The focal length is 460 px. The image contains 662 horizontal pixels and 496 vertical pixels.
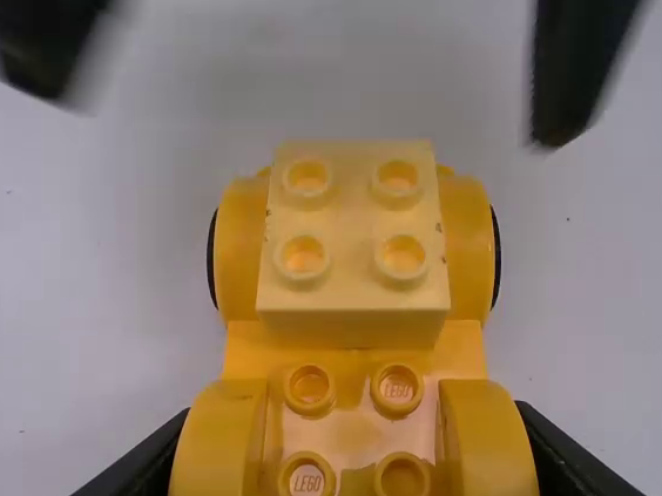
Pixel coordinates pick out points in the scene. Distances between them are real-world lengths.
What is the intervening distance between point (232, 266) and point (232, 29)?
0.119 metres

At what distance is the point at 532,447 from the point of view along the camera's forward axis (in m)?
0.074

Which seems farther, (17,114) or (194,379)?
(17,114)

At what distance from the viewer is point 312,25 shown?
174 mm

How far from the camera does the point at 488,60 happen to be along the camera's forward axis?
0.525ft

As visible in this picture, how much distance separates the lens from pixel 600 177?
0.132m

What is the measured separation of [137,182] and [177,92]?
0.039 meters

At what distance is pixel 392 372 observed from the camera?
0.280 feet

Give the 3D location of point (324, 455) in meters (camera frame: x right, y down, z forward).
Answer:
(-0.001, 0.037, 0.080)

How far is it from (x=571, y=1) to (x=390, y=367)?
6.2 centimetres

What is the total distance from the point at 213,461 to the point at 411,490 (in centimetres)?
3.4

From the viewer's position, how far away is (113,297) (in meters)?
0.121

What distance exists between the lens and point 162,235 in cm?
13.0

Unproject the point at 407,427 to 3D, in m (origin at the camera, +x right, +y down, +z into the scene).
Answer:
(0.014, 0.033, 0.082)

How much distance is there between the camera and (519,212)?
0.127 m

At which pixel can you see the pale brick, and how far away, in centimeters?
[353, 271], 7.6 centimeters

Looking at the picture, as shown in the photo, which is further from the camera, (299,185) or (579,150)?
(579,150)

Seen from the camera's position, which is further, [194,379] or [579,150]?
[579,150]
